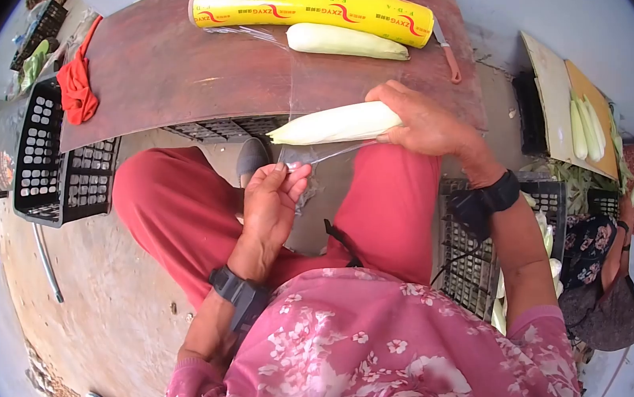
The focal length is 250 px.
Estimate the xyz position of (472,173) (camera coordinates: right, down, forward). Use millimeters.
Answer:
(183, -33, 247)

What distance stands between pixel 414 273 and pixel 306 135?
0.265 m

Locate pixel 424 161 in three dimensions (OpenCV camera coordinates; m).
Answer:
(0.153, -0.055, 0.324)

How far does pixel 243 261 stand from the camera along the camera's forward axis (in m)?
0.293

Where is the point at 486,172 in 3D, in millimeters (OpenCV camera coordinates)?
(186, -33, 222)

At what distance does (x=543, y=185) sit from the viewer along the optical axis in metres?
0.530

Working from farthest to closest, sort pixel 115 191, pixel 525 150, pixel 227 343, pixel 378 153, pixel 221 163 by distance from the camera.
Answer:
1. pixel 525 150
2. pixel 221 163
3. pixel 378 153
4. pixel 227 343
5. pixel 115 191

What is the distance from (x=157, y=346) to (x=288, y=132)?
3.108ft

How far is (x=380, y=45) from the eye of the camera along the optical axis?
34.4 cm

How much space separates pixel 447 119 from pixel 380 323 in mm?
217

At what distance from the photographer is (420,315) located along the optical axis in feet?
0.696

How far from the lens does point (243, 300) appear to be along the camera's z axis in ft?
0.845

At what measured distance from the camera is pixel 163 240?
0.814 feet

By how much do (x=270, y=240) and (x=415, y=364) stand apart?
8.68 inches

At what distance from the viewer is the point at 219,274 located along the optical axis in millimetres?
290

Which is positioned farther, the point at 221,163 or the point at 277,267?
the point at 221,163

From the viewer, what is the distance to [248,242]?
0.296 meters

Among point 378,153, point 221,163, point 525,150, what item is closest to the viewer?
point 378,153

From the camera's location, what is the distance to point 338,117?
313 millimetres

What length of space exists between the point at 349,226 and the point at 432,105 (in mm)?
242

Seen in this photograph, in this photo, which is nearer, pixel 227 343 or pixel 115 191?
pixel 115 191

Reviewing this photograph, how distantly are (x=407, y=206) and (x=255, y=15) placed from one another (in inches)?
15.48
